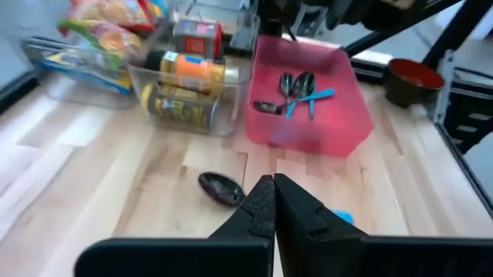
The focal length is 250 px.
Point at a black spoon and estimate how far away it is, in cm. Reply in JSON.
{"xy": [219, 185], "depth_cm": 30.3}
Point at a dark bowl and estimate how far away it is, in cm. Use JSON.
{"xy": [413, 84], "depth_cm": 47.1}
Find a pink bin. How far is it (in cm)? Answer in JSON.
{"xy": [329, 135], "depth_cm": 35.9}
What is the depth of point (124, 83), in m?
0.389
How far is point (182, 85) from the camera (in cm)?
35.2
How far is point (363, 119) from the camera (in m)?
0.382
